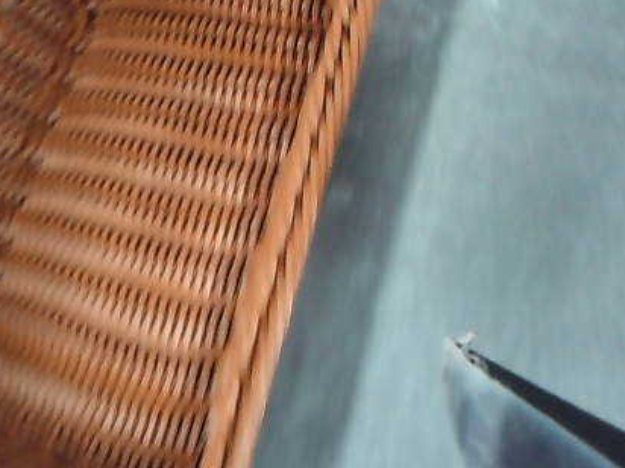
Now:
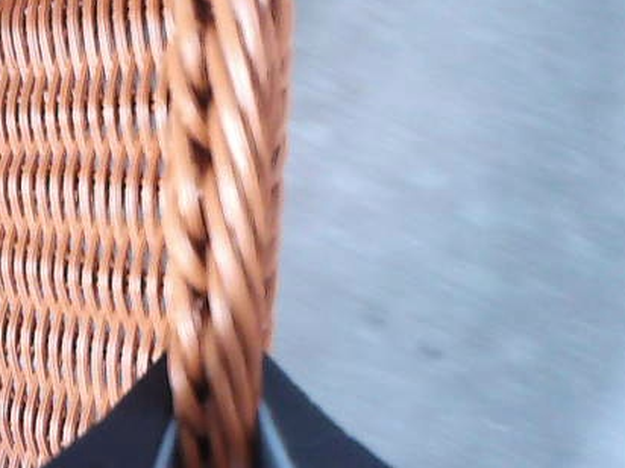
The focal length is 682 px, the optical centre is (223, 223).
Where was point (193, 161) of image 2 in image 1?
moved
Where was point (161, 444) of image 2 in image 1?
on the gripper
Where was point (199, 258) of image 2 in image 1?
moved
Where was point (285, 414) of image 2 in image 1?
on the gripper
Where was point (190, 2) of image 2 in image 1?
moved
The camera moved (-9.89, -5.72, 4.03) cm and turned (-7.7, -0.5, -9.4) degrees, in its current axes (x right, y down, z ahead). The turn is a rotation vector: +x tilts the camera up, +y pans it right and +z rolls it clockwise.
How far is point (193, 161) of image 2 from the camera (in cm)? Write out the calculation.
Match in image 1: it moved, so can't triangulate
Estimated depth ~ 9.5 cm
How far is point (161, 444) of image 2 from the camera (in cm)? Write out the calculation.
Match in image 1: it moves with the camera, so can't triangulate
Estimated depth ~ 8.9 cm
